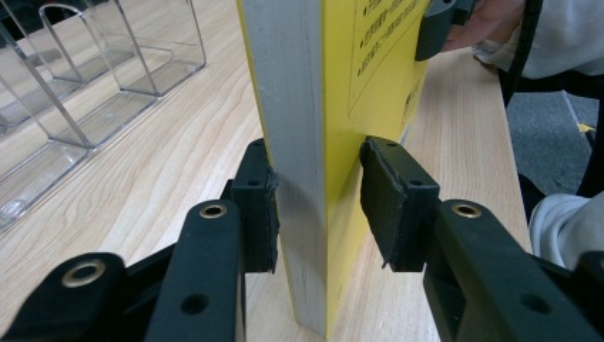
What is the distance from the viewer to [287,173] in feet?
0.28

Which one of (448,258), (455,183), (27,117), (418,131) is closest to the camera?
(448,258)

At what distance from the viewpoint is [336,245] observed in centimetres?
10.8

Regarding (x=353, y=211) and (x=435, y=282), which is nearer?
(x=435, y=282)

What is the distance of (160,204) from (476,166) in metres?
0.22

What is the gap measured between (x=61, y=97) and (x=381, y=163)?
13.79 inches

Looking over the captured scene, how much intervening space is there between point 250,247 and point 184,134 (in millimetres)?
203

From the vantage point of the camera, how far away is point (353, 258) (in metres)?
0.16

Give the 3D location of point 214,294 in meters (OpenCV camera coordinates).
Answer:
(-0.015, 0.021, 0.052)

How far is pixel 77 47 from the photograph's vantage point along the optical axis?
39.3 cm

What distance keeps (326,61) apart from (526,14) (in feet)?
0.94

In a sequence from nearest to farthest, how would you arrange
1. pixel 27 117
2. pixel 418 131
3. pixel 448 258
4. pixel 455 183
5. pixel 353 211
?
pixel 448 258 → pixel 353 211 → pixel 455 183 → pixel 418 131 → pixel 27 117

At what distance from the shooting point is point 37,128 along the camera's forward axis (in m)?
0.27

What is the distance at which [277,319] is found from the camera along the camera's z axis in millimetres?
154

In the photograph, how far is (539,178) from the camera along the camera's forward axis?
1043 millimetres

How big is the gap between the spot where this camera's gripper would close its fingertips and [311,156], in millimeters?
35

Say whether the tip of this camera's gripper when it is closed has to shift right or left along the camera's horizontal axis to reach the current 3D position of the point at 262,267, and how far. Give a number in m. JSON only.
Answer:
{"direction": "left", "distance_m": 0.021}

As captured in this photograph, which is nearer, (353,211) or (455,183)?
(353,211)

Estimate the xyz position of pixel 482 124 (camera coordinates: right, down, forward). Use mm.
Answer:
(148, -38, 252)

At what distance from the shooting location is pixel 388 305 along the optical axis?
0.16 meters

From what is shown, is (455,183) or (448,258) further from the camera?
(455,183)

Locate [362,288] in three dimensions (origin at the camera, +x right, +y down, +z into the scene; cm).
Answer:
(3.2, 6.2, 16.3)

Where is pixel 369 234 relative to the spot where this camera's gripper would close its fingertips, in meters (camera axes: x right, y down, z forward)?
(0.030, 0.036, 0.072)

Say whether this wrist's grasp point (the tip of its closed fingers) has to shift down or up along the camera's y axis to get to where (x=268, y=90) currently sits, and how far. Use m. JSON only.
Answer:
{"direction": "up", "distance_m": 0.021}

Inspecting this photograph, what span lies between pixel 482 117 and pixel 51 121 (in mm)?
345

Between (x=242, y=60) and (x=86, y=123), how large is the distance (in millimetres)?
170

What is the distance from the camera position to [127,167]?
0.773 feet
